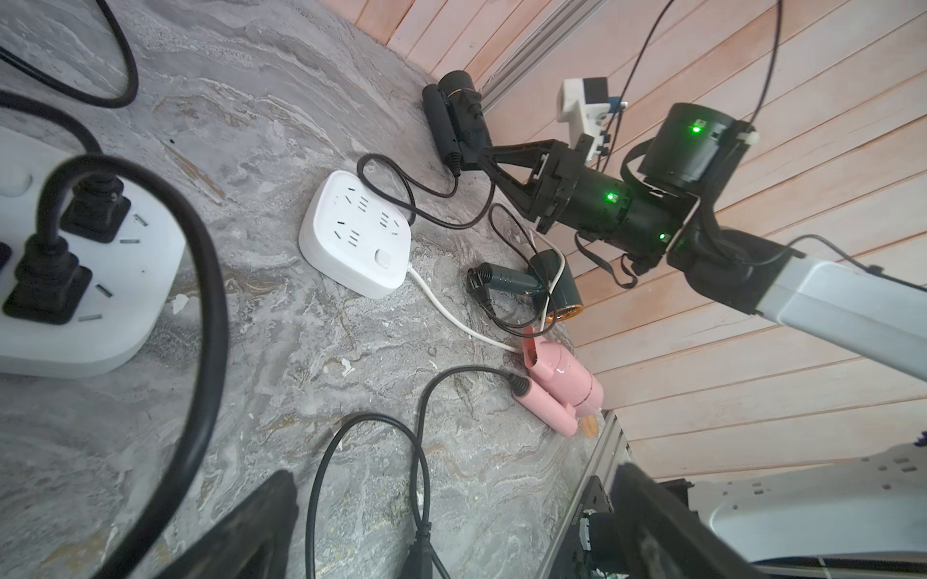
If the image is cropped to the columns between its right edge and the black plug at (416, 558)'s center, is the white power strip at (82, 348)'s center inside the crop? No
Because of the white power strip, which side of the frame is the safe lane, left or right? Right
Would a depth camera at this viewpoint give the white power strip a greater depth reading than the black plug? No
